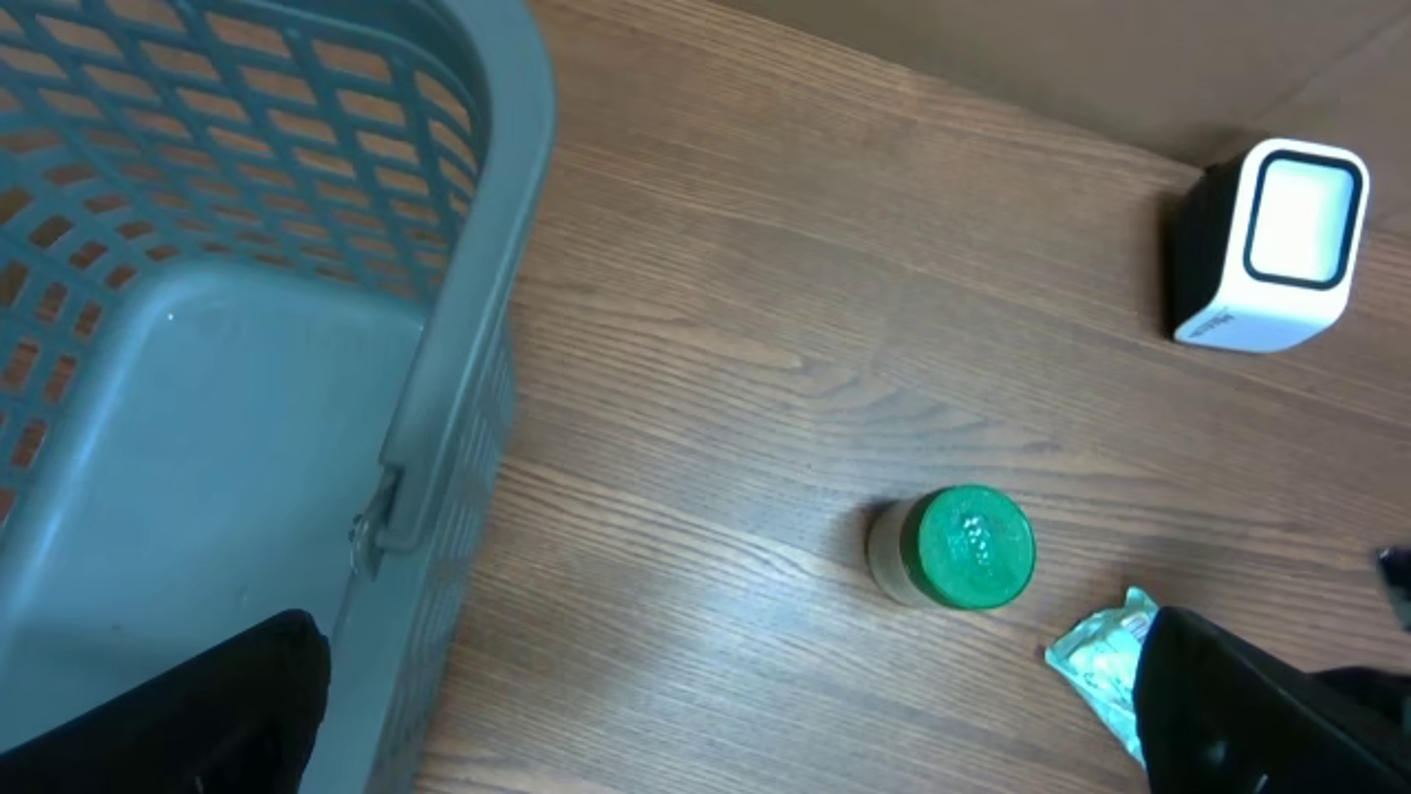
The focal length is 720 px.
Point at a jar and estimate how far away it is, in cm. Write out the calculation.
Pixel: (953, 550)
Edge pixels: (951, 488), (951, 605)
Size in the image = 605 - 488 = 117 px
Real size ≈ 6.0 cm
Depth = focal length · real size / size in the image = 720 · 6.0 / 117 = 36.9 cm
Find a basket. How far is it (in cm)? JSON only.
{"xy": [276, 157], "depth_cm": 30.4}
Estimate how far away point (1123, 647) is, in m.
0.45
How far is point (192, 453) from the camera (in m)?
0.40
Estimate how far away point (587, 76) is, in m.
0.52
